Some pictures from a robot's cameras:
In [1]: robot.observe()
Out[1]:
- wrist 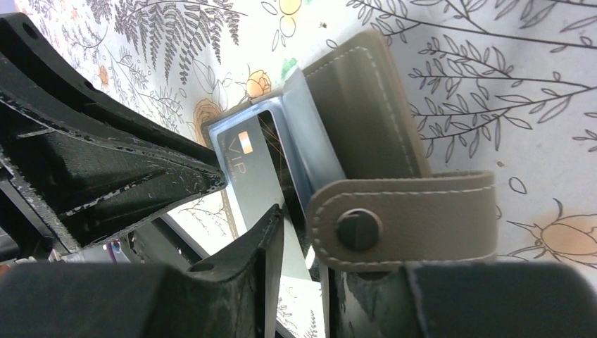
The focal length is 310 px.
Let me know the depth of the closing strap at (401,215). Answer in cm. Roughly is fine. 6
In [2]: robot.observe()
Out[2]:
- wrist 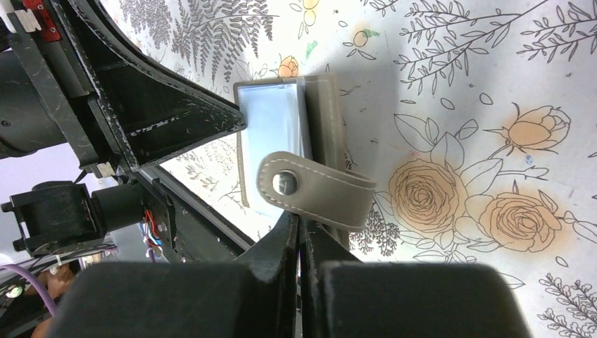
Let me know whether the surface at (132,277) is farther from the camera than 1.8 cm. Yes.
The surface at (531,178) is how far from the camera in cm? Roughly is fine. 12
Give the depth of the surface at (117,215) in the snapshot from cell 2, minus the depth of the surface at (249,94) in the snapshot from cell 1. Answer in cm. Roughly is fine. 25
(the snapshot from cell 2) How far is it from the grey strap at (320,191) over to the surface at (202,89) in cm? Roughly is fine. 13
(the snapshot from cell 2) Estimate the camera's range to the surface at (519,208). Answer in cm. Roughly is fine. 13
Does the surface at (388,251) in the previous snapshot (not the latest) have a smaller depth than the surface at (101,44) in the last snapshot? Yes.
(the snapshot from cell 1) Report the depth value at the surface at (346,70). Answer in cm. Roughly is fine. 10
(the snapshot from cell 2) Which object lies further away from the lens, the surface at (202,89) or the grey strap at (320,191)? surface at (202,89)
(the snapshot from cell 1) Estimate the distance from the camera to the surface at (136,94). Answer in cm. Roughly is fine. 25
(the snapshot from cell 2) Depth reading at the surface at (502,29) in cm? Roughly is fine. 12
